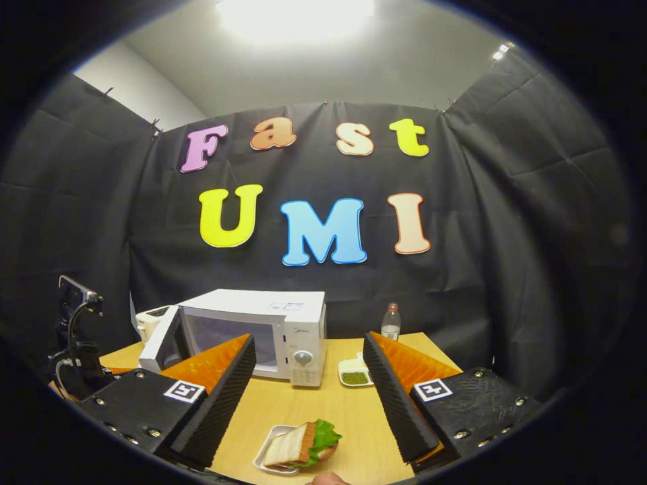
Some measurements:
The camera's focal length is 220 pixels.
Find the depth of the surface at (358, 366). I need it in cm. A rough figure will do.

About 55cm from the camera.

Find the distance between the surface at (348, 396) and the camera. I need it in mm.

Somewhere near 410mm.

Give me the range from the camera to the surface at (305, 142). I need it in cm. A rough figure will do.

97cm, roughly.

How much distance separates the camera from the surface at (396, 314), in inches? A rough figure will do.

Depth: 25in.

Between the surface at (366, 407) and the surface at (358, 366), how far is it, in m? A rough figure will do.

The distance is about 0.19m.

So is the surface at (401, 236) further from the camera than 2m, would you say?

No

